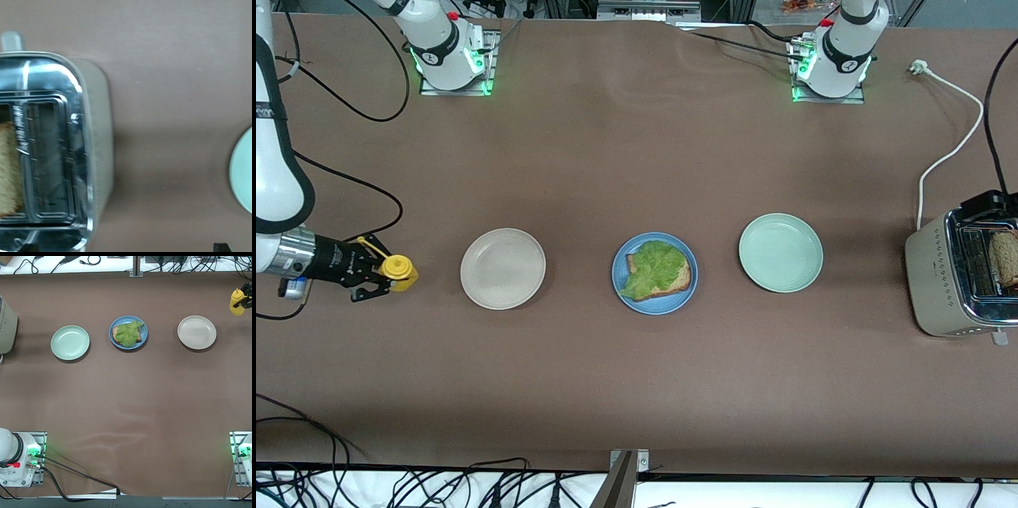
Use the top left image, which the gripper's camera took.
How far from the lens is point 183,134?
0.510 m

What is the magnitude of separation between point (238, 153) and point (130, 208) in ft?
0.716

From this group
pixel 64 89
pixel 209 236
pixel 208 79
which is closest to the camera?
pixel 64 89

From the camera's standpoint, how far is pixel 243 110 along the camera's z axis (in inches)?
19.43

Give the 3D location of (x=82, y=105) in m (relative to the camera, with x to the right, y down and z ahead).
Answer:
(-0.048, -0.023, 0.341)

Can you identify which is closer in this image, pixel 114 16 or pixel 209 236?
pixel 114 16

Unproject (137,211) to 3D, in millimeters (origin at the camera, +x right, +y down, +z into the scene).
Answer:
(21, 159, 542)

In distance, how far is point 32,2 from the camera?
1.646 ft

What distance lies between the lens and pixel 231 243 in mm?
533

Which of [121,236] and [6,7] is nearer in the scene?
[6,7]

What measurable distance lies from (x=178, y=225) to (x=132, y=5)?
0.396 meters

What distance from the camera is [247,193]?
504 mm

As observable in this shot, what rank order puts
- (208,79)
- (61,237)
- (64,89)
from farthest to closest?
(208,79) > (61,237) > (64,89)

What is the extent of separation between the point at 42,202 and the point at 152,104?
0.242m

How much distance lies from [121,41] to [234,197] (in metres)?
0.339

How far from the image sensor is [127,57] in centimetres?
50.0

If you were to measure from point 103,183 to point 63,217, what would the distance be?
0.084m

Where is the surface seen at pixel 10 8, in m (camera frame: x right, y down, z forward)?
(-0.191, -0.194, 0.507)

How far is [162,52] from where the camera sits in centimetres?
49.3

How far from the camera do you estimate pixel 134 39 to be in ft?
1.623

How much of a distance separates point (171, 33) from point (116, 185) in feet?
0.924

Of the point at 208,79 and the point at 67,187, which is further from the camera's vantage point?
the point at 208,79

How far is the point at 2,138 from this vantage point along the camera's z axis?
0.353m
